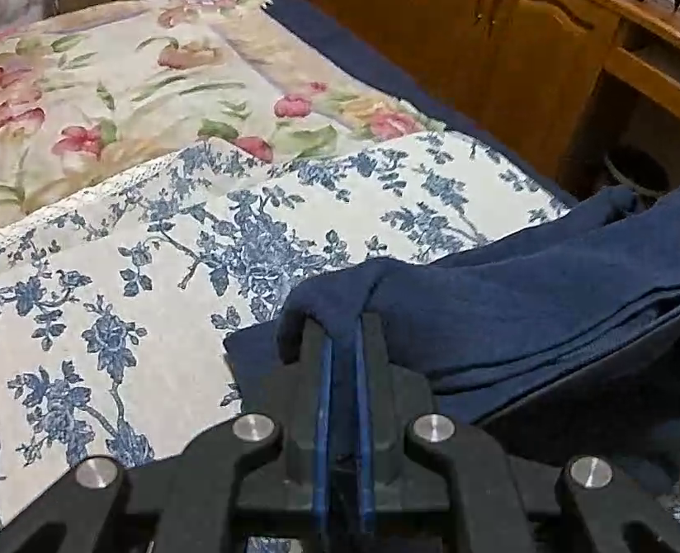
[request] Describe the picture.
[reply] A gripper holds plain navy fabric over a bed with floral-patterned covers, with brown wooden furniture in the background.
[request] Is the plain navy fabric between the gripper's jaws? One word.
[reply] Yes
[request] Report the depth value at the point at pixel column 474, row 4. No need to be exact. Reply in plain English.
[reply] Maybe 127 centimeters.
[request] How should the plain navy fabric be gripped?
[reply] Gently, by pinching a fold
